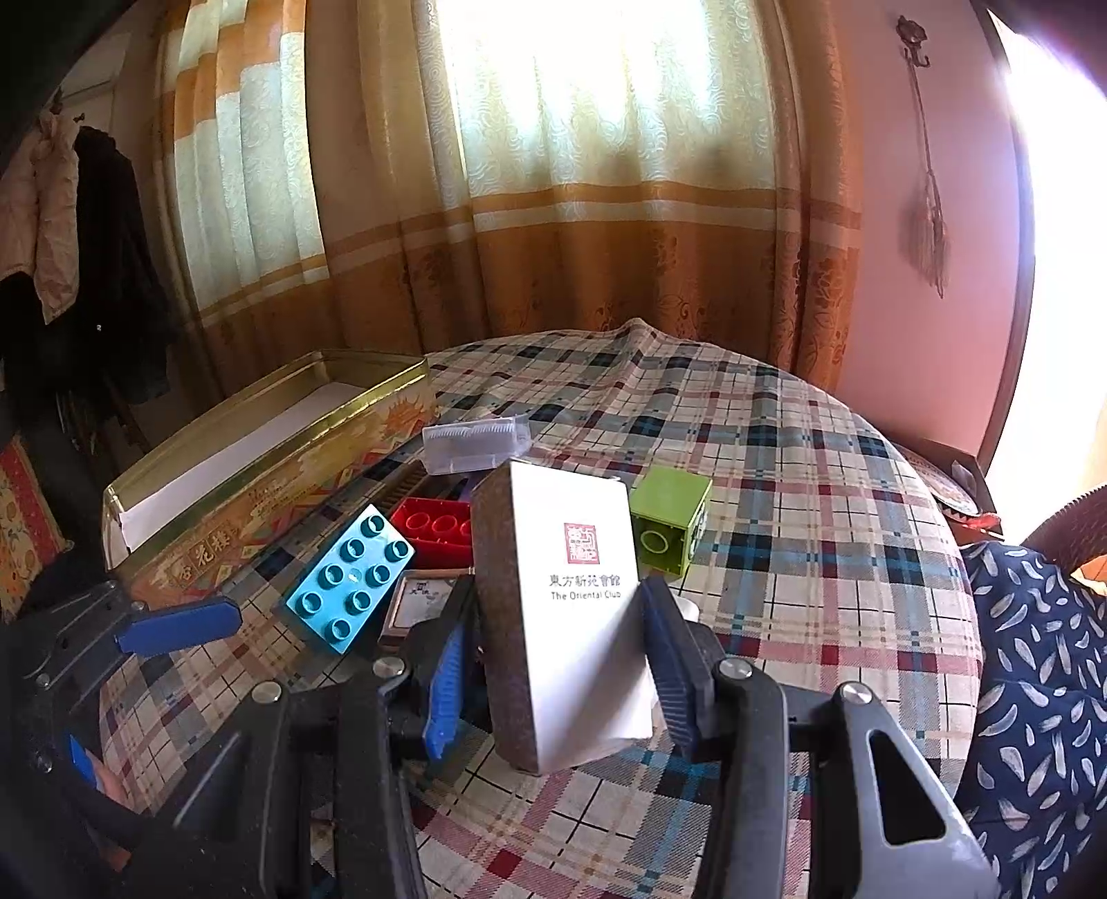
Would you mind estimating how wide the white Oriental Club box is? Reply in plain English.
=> Measured across, the white Oriental Club box comes to 0.042 m.
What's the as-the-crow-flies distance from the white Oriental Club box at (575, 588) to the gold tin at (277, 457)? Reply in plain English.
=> As the crow flies, the white Oriental Club box to the gold tin is 0.209 m.
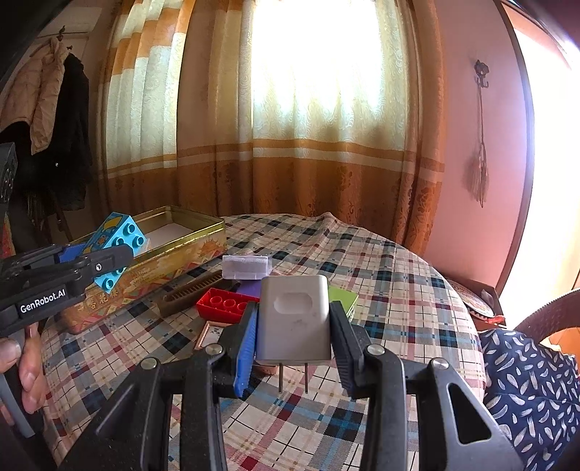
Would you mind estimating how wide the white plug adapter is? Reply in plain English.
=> Measured across, the white plug adapter comes to 0.034 m.
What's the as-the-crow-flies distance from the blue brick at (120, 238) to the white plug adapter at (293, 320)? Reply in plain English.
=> As the crow flies, the blue brick to the white plug adapter is 0.151 m.
